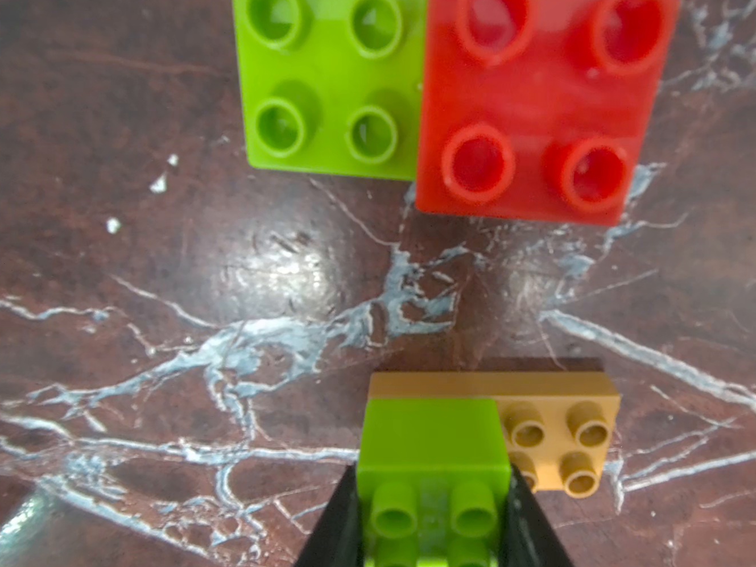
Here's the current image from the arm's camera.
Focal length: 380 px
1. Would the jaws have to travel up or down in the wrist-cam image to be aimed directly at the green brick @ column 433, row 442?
up
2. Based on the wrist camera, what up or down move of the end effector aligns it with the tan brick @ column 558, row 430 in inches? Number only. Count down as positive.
-0.3
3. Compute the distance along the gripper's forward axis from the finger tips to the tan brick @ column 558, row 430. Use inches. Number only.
0.4
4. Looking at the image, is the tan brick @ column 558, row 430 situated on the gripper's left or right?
right
